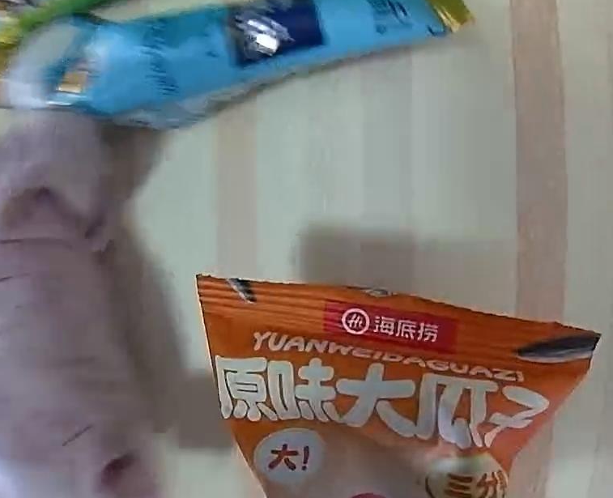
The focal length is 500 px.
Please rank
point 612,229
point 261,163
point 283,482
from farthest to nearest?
point 261,163
point 612,229
point 283,482

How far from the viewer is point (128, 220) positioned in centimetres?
15.5

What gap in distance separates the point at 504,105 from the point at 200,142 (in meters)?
0.09

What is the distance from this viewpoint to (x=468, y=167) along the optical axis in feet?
0.42

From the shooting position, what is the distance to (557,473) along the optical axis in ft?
0.41

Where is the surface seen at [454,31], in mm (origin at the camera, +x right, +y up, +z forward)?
(38, 63, 127)

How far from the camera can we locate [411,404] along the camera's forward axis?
0.265 ft

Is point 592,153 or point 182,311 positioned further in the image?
point 182,311

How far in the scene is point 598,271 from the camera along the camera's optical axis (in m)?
0.12

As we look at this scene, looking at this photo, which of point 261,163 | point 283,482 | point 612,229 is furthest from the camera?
point 261,163

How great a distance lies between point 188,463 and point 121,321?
2.09 inches

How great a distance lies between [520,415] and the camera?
0.08m

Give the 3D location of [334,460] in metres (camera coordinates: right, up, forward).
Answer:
(0.004, -0.037, 0.082)

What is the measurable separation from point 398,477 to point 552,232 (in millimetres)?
81

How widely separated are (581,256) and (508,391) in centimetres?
6.4

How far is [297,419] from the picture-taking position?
85mm

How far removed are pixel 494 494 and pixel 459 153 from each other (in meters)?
0.09

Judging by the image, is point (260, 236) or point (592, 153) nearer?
point (592, 153)

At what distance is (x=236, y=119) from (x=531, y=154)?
3.27 inches

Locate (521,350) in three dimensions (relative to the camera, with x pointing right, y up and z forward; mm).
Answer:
(36, -16, 78)

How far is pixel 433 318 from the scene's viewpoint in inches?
3.21

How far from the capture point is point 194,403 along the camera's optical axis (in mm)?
154
